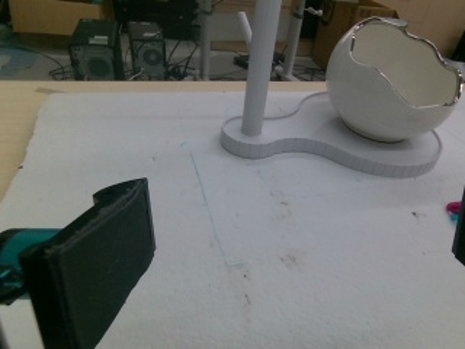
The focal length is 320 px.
Going by the photo, to move the white bowl located at x=401, y=61 to where the white rod located at x=252, y=105 is, would you go right or left?
Answer: left
Is the white bowl located at x=401, y=61 narrower than 7 cm or not?
Answer: no
